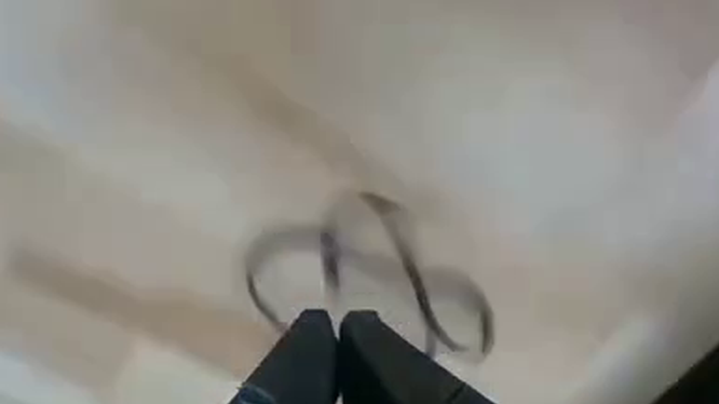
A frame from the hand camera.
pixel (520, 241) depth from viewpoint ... 19.7 centimetres
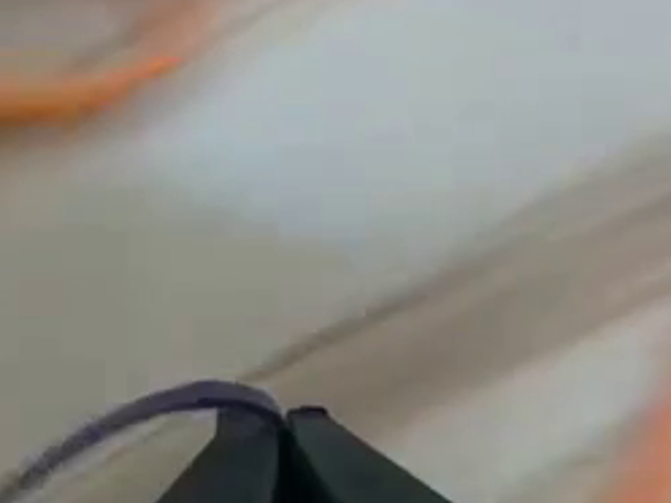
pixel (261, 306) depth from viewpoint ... 14.3 centimetres
